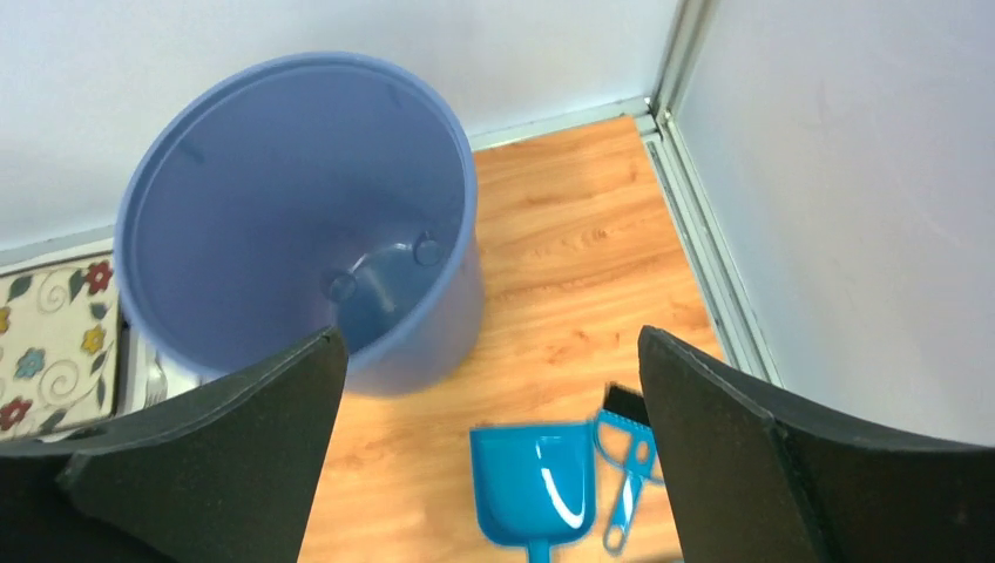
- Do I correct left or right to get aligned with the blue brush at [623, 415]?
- Right.
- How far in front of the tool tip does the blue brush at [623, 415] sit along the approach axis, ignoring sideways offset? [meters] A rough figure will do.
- 0.14 m.
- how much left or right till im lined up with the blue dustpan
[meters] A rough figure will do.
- Right by 0.05 m.
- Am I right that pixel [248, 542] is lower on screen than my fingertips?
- Yes.
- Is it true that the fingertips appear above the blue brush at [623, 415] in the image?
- Yes.
